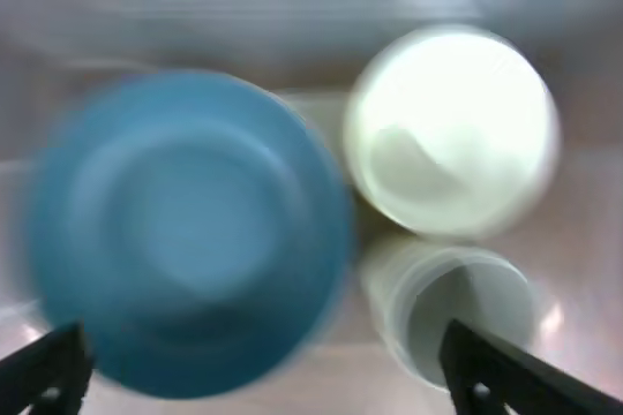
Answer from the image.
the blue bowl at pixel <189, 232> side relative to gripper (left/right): left
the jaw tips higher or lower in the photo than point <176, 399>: higher
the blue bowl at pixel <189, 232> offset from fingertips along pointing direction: 173 millimetres
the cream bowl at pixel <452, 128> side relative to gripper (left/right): right
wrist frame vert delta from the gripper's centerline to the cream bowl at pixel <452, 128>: up 5 millimetres
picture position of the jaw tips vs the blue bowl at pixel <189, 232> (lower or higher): lower
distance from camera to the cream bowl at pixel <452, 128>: 269 millimetres
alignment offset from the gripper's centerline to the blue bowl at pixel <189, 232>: left 60 millimetres / down 67 millimetres
